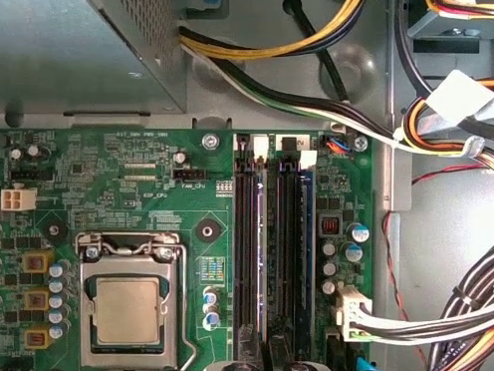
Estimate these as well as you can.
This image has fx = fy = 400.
Measure the width of the processor socket from the image. Round it. -> 0.03 metres
What's the distance from my viewpoint to the processor socket? Round it. -> 0.19 metres
